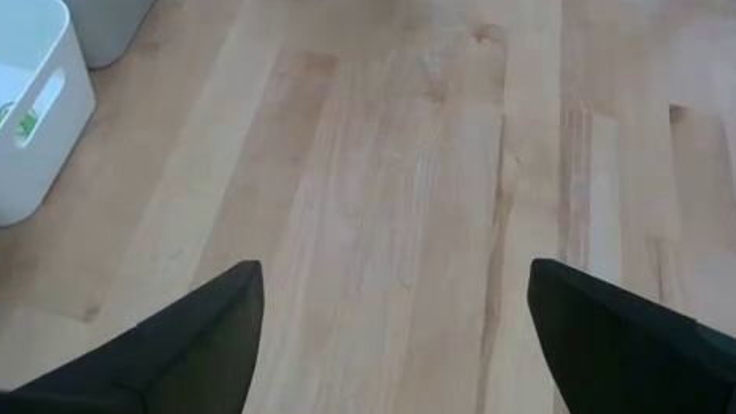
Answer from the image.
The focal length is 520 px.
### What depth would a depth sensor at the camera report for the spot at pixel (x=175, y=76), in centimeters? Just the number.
38.7

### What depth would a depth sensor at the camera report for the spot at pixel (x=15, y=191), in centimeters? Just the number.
29.6

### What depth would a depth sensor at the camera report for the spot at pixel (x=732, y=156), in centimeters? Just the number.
42.1

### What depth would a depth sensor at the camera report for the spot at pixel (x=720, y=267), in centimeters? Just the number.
37.3

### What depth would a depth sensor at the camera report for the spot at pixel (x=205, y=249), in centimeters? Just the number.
32.9

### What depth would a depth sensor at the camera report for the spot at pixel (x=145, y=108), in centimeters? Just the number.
37.1

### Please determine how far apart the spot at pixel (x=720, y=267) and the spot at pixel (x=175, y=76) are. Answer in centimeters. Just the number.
42.3

